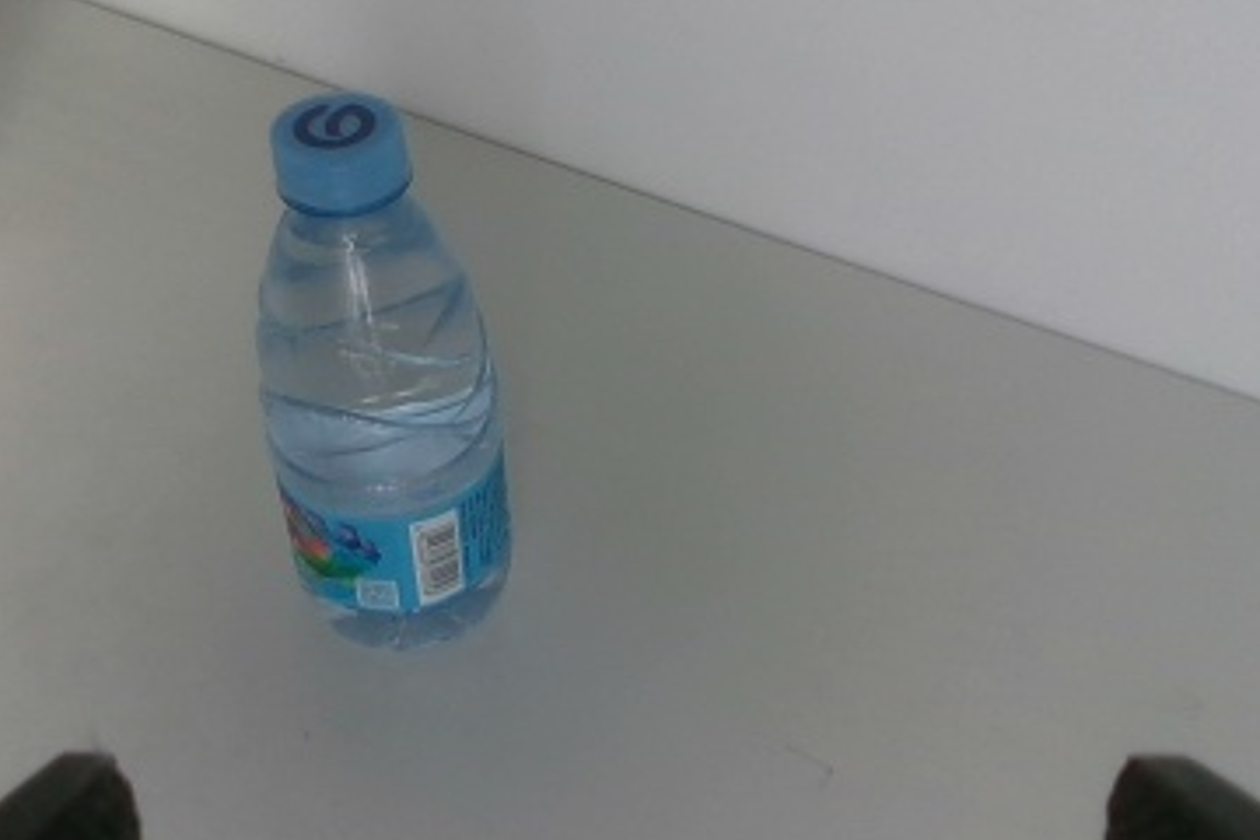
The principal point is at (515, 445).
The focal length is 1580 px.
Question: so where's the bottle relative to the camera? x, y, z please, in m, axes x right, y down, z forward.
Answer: (-0.035, -0.014, 0.401)

